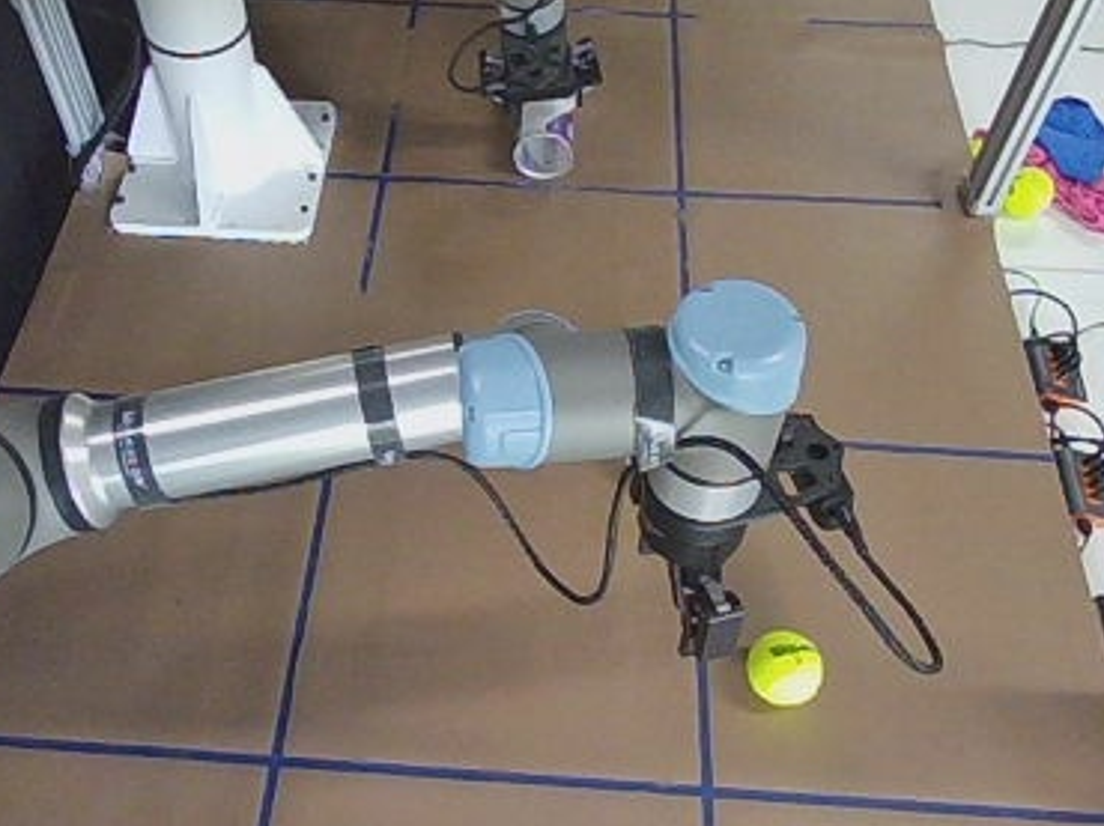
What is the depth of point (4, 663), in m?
1.078
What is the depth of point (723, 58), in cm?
163.4
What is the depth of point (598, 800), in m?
1.001
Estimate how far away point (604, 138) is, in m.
1.517
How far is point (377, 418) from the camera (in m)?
0.729
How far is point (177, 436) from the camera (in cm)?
72.5
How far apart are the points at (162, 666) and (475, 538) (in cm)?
33.8
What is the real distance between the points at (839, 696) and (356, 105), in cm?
103.3
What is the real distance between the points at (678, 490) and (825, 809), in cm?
46.5
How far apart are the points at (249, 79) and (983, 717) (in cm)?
107.6
